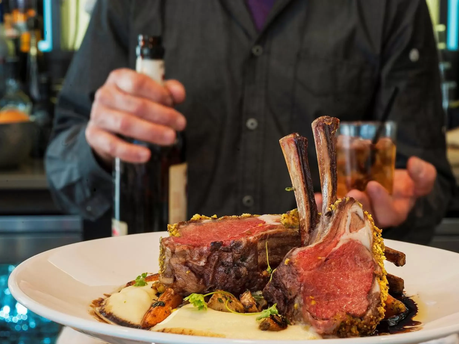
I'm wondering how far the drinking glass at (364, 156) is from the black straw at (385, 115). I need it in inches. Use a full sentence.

A straight line from the black straw at (385, 115) to the drinking glass at (364, 156) would be 12.9 inches long.

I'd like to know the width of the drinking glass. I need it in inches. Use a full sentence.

The width of the drinking glass is 3.4 inches.

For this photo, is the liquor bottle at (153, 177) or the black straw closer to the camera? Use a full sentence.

Out of the liquor bottle at (153, 177) and the black straw, closest to the camera is the liquor bottle.

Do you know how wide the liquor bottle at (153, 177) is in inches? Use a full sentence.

Measured across, the liquor bottle at (153, 177) comes to 3.1 inches.

